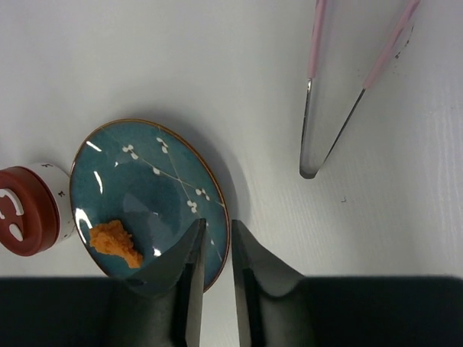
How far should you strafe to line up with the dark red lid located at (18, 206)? Should be 247 mm left.
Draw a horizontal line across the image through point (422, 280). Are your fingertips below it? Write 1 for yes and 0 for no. 0.
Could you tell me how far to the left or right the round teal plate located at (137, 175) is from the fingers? 96 mm left.
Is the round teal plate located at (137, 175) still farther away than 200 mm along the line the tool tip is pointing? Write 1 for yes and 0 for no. 0
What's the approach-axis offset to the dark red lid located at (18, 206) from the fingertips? The dark red lid located at (18, 206): 135 mm.
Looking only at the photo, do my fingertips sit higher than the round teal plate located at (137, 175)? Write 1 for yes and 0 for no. 0.
